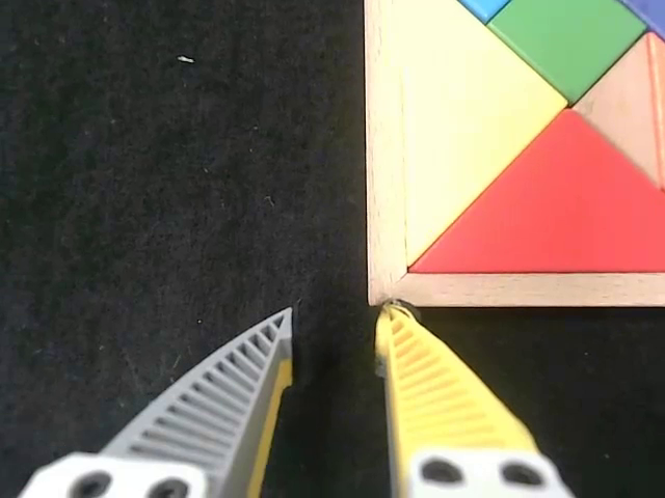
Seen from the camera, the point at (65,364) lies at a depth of 14 cm.
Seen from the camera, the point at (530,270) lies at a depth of 13 cm.
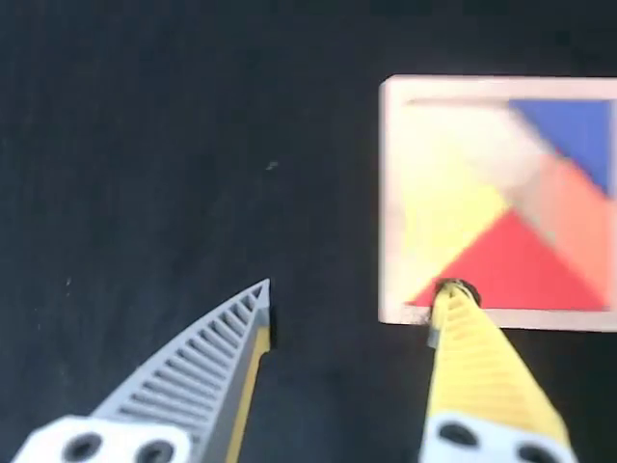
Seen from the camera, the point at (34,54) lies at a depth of 22 cm.
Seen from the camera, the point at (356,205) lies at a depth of 21 cm.
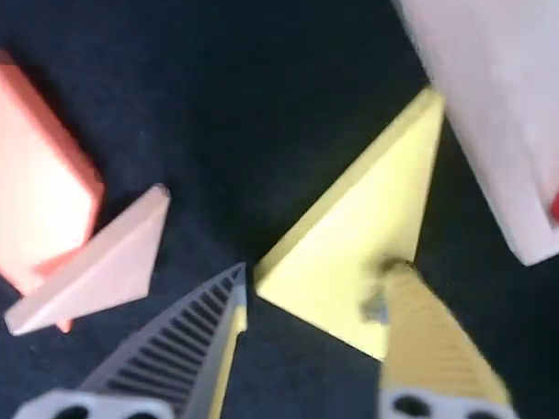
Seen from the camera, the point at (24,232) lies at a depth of 10 cm.
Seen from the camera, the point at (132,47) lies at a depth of 9 cm.
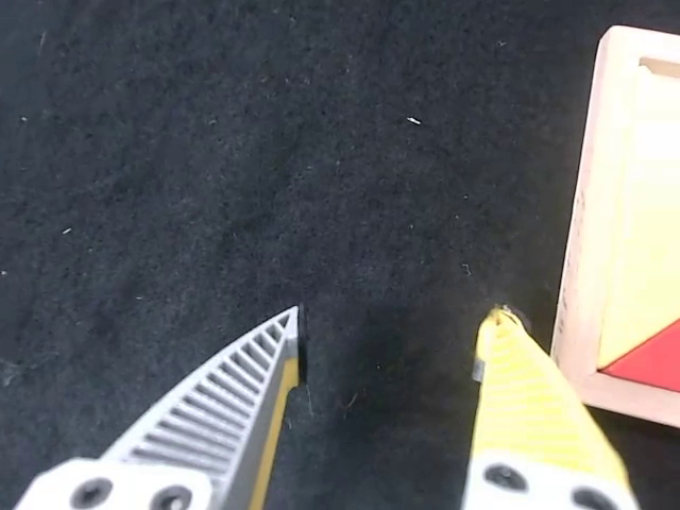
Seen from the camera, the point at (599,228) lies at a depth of 14 cm.
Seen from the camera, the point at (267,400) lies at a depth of 10 cm.
